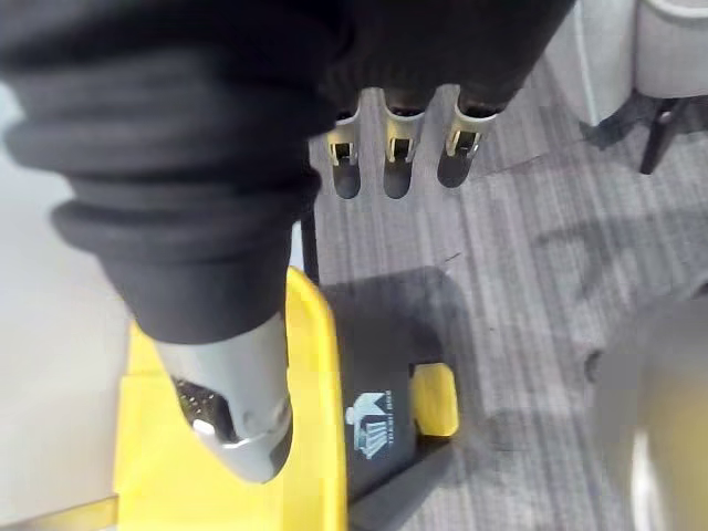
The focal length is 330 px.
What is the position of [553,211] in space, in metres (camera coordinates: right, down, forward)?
(0.351, -0.107, 0.569)

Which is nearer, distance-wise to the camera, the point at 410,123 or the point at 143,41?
the point at 143,41

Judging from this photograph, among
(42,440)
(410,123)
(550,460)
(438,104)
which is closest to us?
(410,123)

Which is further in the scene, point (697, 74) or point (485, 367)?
point (485, 367)

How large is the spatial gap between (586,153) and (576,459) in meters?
0.482

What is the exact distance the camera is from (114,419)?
0.434m

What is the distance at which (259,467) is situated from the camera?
0.078 metres

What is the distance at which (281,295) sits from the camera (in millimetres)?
63

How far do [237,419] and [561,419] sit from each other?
58.9 centimetres

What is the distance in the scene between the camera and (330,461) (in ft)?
0.863

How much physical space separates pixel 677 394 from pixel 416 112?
0.171m

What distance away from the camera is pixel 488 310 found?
59.4 cm

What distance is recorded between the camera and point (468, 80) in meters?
0.077

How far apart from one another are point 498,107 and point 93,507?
55.4 centimetres

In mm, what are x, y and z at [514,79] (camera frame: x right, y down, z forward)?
(41, -48, 82)

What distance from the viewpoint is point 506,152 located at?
0.636 meters

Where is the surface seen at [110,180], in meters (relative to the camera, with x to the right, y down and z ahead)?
(-0.031, -0.012, 0.044)

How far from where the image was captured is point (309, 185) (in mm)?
58

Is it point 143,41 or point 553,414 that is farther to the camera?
point 553,414

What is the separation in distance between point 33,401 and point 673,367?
1.851ft

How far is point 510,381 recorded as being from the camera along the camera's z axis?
1.816 ft

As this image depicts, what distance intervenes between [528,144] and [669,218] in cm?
24.7

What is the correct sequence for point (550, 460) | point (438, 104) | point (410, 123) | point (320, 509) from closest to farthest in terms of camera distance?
point (410, 123)
point (320, 509)
point (550, 460)
point (438, 104)
